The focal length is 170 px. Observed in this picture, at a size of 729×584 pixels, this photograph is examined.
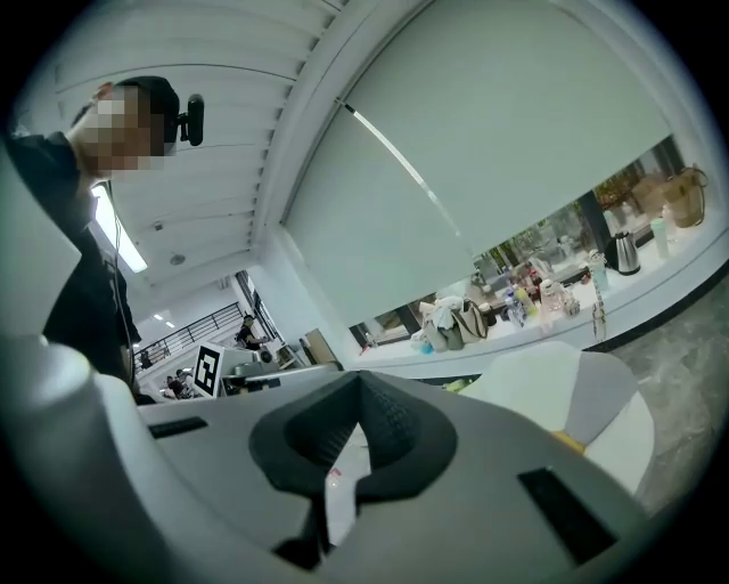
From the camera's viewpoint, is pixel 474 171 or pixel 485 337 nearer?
pixel 474 171

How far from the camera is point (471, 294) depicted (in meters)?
1.30

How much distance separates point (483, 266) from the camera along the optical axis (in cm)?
126.3

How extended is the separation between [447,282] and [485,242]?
1.280ft

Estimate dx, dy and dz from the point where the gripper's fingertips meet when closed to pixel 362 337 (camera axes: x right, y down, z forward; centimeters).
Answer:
(-1.5, 59.3, 213.0)

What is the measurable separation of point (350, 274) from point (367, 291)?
0.26 meters

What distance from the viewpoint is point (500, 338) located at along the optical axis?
0.87 m

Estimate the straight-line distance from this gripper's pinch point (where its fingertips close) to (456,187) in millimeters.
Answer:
1193

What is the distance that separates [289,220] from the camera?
2170 mm

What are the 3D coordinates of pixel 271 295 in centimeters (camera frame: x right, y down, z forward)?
(-182.5, 14.7, 314.2)

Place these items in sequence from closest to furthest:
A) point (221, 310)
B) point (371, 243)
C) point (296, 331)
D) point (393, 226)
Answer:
point (393, 226)
point (371, 243)
point (296, 331)
point (221, 310)

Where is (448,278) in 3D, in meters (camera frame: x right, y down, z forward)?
(0.610, -0.070, 1.176)

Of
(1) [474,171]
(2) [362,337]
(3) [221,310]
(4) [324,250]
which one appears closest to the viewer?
(1) [474,171]

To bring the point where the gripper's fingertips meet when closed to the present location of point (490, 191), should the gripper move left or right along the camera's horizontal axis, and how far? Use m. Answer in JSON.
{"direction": "right", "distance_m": 0.738}

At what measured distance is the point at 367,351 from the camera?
7.031ft

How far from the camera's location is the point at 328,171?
4.726 feet

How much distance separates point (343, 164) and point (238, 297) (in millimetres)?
3996

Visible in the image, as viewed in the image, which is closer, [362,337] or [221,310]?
[362,337]

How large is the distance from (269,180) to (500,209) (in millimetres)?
2181

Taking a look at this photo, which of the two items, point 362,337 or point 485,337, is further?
point 362,337

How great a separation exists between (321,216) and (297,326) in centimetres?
200.1

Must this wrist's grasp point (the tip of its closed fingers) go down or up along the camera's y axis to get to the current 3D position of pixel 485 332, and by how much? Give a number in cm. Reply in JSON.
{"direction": "down", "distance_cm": 23.4}

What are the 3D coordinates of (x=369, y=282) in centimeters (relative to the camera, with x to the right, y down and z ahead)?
(5.1, -6.1, 168.1)

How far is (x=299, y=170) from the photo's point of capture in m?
1.63

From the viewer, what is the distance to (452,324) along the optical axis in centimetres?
107.9

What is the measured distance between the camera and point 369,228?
1433mm

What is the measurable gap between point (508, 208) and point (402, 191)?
27.63 inches
